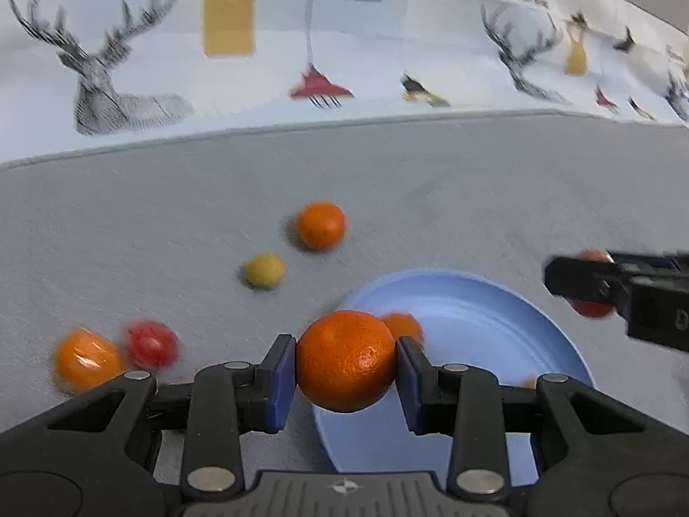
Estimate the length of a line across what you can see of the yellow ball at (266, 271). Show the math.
True span ~ 3.1 cm
Opposite edges: (243, 271), (285, 271)
Span in pixels = 285 - 243 = 42 px
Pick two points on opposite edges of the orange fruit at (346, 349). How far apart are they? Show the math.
True span ~ 3.3 cm
Opposite edges: (346, 310), (346, 412)
Span in pixels = 412 - 310 = 102 px
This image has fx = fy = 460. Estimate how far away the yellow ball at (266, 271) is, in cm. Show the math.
Distance from the camera = focal length * true span / span in pixels = 460 * 3.1 / 42 = 34.0 cm
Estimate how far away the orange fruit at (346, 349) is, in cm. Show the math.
Distance from the camera = focal length * true span / span in pixels = 460 * 3.3 / 102 = 14.9 cm
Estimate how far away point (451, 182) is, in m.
0.460
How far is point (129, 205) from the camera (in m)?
0.340
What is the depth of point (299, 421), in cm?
25.3
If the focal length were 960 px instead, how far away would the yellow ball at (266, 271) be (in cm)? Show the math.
Distance from the camera = focal length * true span / span in pixels = 960 * 3.1 / 42 = 70.9 cm
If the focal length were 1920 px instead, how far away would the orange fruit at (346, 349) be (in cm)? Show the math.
Distance from the camera = focal length * true span / span in pixels = 1920 * 3.3 / 102 = 62.1 cm
